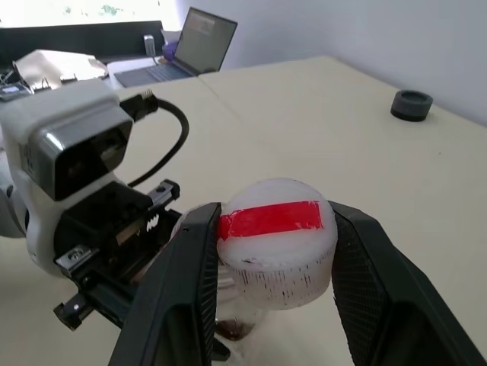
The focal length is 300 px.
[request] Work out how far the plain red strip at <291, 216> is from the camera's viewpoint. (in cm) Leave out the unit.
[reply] 8
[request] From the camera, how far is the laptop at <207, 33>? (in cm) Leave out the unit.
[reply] 94
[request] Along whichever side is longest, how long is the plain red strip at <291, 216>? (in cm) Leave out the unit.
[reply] 3
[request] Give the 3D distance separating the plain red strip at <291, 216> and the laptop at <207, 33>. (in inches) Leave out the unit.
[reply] 39
